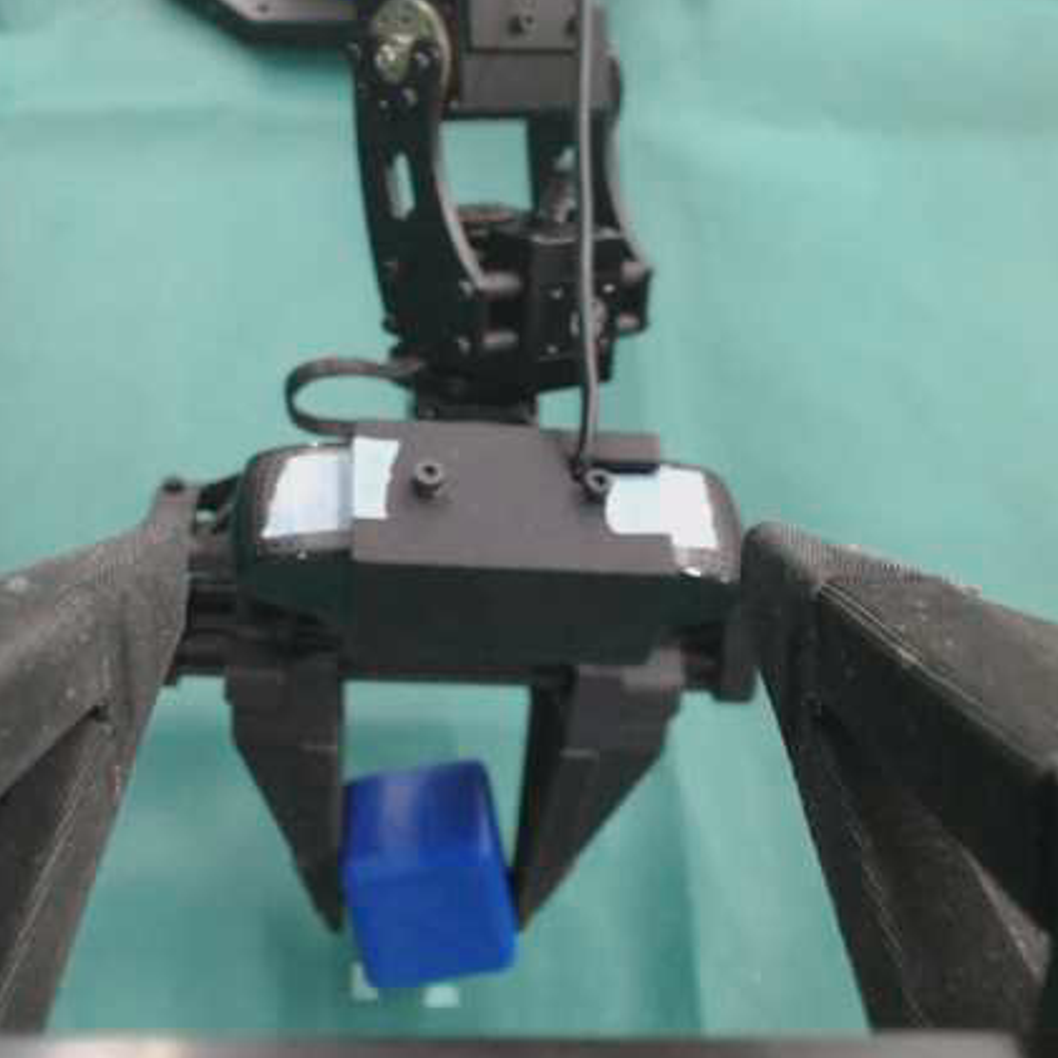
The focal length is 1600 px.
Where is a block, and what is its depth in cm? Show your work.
Position in the image: (429, 872)
Edges: (407, 770), (441, 984)
Span in pixels = √((441 − 407)² + (984 − 770)²) = 217 px
True span ≈ 5.1 cm
Distance from the camera = focal length × true span ÷ span in pixels = 1600 × 5.1 ÷ 217 = 37.6 cm
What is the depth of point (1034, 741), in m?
0.100
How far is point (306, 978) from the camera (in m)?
0.423
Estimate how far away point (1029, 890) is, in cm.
9.9
